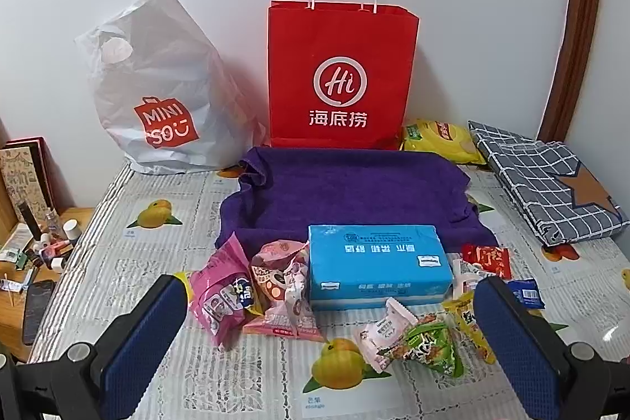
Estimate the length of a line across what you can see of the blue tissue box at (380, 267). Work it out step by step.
Real size ≈ 9.1 cm
Edge pixels: (380, 226), (381, 306)
Apparent size = √((381 - 380)² + (306 - 226)²) = 80 px
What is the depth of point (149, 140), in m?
0.500
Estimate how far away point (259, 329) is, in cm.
30.5
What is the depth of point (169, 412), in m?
0.240
